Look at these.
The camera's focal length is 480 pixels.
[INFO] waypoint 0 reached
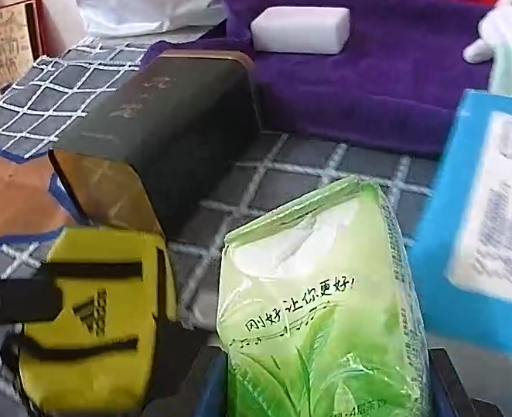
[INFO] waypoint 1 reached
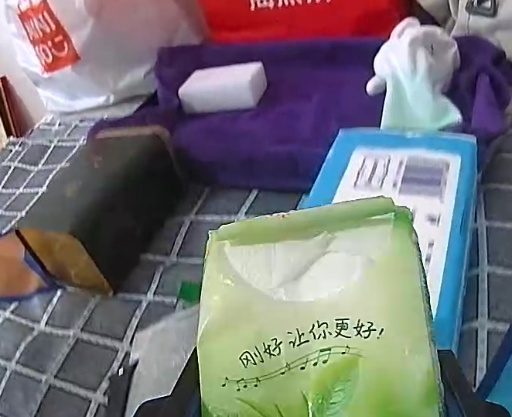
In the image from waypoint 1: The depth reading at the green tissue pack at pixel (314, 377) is 0.091 m.
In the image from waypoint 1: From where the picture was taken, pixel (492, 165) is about 0.324 m away.
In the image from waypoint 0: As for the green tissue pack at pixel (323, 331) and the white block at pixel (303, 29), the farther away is the white block.
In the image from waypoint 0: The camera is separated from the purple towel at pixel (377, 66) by 0.377 m.
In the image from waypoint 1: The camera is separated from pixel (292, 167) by 0.342 m.
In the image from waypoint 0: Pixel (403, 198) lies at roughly 0.265 m from the camera.
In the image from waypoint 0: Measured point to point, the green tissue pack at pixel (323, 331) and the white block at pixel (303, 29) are 0.347 m apart.
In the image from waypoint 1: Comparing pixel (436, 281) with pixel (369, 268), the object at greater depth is pixel (436, 281).
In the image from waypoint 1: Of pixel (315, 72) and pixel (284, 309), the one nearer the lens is pixel (284, 309).
